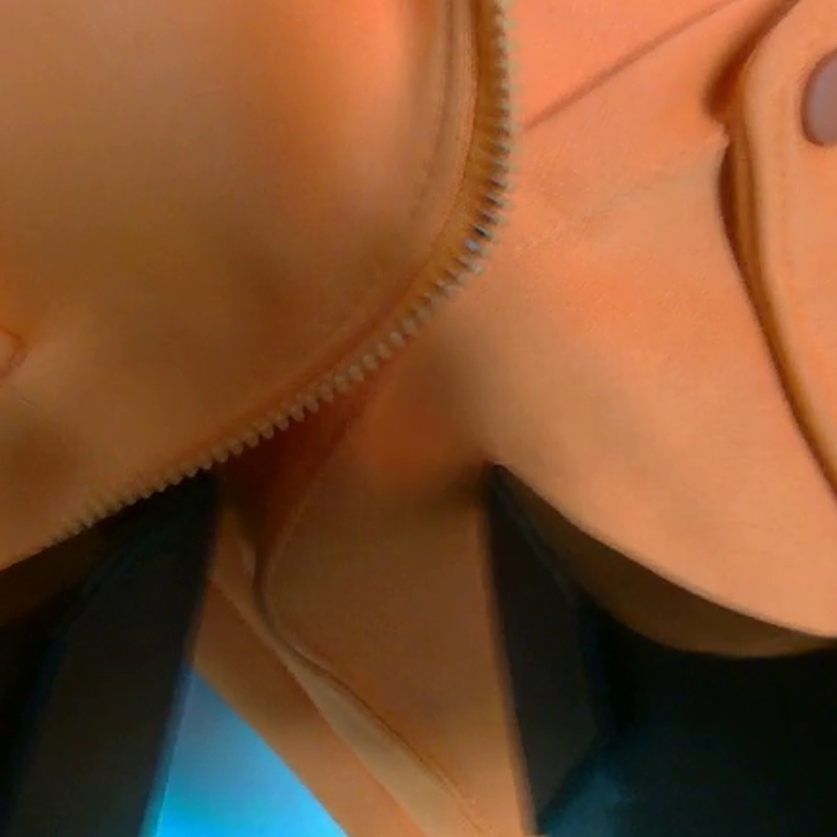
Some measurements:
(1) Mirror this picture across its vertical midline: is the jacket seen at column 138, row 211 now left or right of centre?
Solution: right
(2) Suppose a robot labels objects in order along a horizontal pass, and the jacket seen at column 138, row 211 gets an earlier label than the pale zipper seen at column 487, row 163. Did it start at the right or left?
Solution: left
